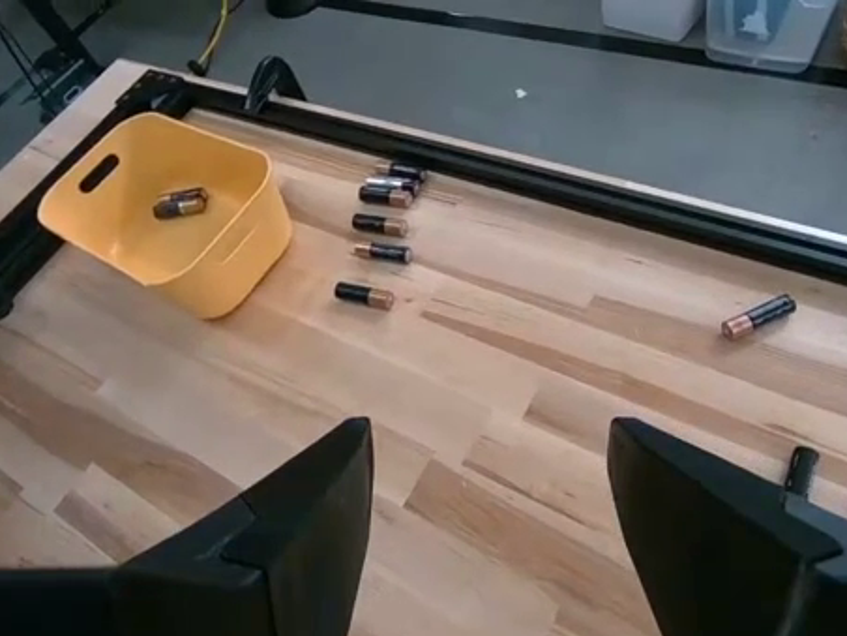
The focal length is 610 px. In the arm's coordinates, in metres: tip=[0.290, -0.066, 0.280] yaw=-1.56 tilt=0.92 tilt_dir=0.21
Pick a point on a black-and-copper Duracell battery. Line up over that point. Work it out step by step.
Black-and-copper Duracell battery: pixel (778, 308)
Where the gripper would land: (585, 623)
Error right in the image ≈ 0.152 m
Error up in the image ≈ 0.192 m
Image right, in the arm's axes = (cos(yaw), sin(yaw)) = (cos(-1.56), sin(-1.56)) = (0.011, -1.000)
Image up, in the arm's axes = (-sin(yaw), cos(yaw)) = (1.000, 0.011)
Move = error right · image right + error up · image up = 0.152 · (0.011, -1.000) + 0.192 · (1.000, 0.011) = (0.194, -0.150) m
New position = tip + move = (0.290, -0.066) + (0.194, -0.150) = (0.484, -0.216) m
Distance to move = √(0.194² + (-0.150)²) = 0.245 m
Already lined up (within 0.02 m)? 0.245 ≥ 0.02, so no
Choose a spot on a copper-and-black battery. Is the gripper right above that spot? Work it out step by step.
Copper-and-black battery: pixel (358, 293)
Where the gripper would land: (585, 623)
Error right in the image ≈ -0.153 m
Error up in the image ≈ 0.249 m
Image right, in the arm's axes = (cos(yaw), sin(yaw)) = (cos(-1.56), sin(-1.56)) = (0.011, -1.000)
Image up, in the arm's axes = (-sin(yaw), cos(yaw)) = (1.000, 0.011)
Move = error right · image right + error up · image up = -0.153 · (0.011, -1.000) + 0.249 · (1.000, 0.011) = (0.247, 0.156) m
New position = tip + move = (0.290, -0.066) + (0.247, 0.156) = (0.537, 0.090) m
Distance to move = √(0.247² + 0.156²) = 0.292 m
Lined up (within 0.02 m)? 0.292 ≥ 0.02, so no
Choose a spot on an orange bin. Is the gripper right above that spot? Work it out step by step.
Orange bin: pixel (220, 246)
Where the gripper would land: (585, 623)
Error right in the image ≈ -0.244 m
Error up in the image ≈ 0.263 m
Image right, in the arm's axes = (cos(yaw), sin(yaw)) = (cos(-1.56), sin(-1.56)) = (0.011, -1.000)
Image up, in the arm's axes = (-sin(yaw), cos(yaw)) = (1.000, 0.011)
Move = error right · image right + error up · image up = -0.244 · (0.011, -1.000) + 0.263 · (1.000, 0.011) = (0.260, 0.247) m
New position = tip + move = (0.290, -0.066) + (0.260, 0.247) = (0.550, 0.181) m
Distance to move = √(0.260² + 0.247²) = 0.359 m
Lined up (within 0.02 m)? 0.359 ≥ 0.02, so no
